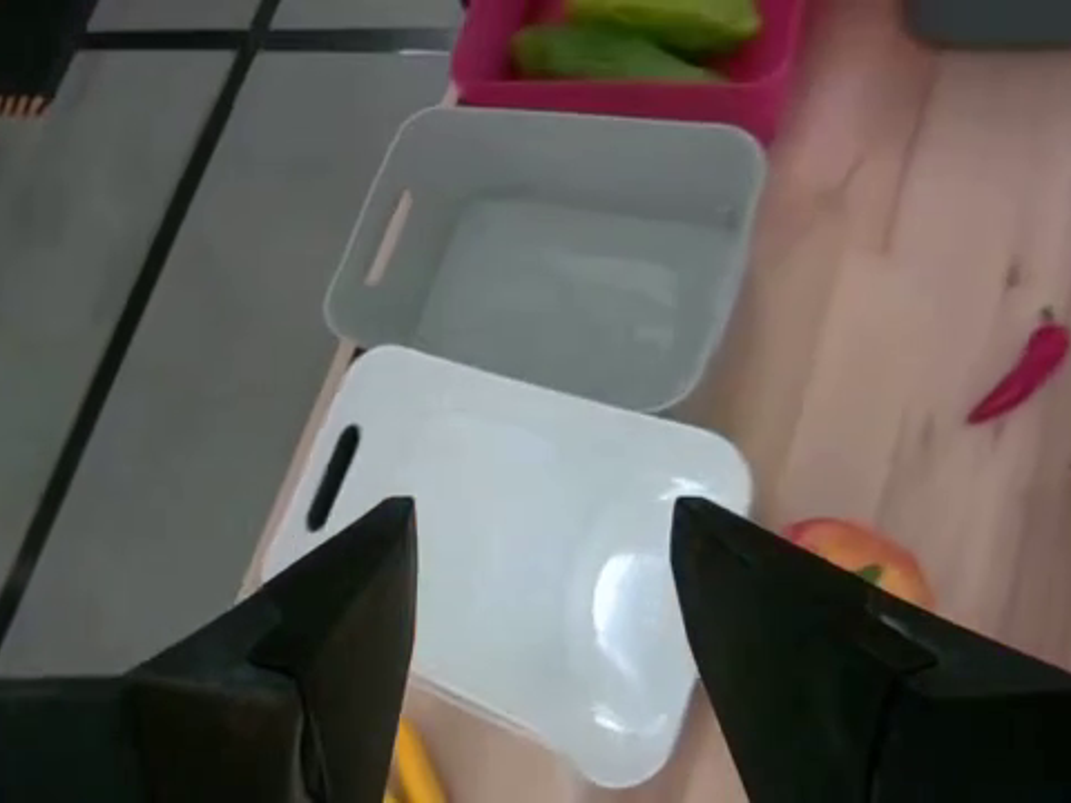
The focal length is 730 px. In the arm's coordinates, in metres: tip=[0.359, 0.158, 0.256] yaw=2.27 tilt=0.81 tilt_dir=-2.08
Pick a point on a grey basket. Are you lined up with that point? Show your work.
Grey basket: pixel (538, 266)
Where the gripper would land if lowered straight down: (702, 651)
Error right in the image ~ -0.067 m
Error up in the image ~ 0.217 m
Image right, in the arm's axes = (cos(yaw), sin(yaw)) = (cos(2.27), sin(2.27)) = (-0.644, 0.765)
Image up, in the arm's axes = (-sin(yaw), cos(yaw)) = (-0.765, -0.644)
Move = error right * image right + error up * image up = -0.067 * (-0.644, 0.765) + 0.217 * (-0.765, -0.644) = (-0.123, -0.191) m
Target = tip + move = (0.359, 0.158) + (-0.123, -0.191) = (0.236, -0.033) m
Length of the move = sqrt((-0.123)**2 + (-0.191)**2) = 0.227 m
Lined up (within 0.02 m)? 0.227 >= 0.02, so no
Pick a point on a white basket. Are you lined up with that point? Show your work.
White basket: pixel (494, 500)
Where the gripper would land if lowered straight down: (702, 651)
Error right in the image ~ -0.099 m
Error up in the image ~ 0.081 m
Image right, in the arm's axes = (cos(yaw), sin(yaw)) = (cos(2.27), sin(2.27)) = (-0.644, 0.765)
Image up, in the arm's axes = (-sin(yaw), cos(yaw)) = (-0.765, -0.644)
Move = error right * image right + error up * image up = -0.099 * (-0.644, 0.765) + 0.081 * (-0.765, -0.644) = (0.002, -0.128) m
Target = tip + move = (0.359, 0.158) + (0.002, -0.128) = (0.361, 0.030) m
Length of the move = sqrt(0.002**2 + (-0.128)**2) = 0.128 m
Lined up (within 0.02 m)? 0.128 >= 0.02, so no
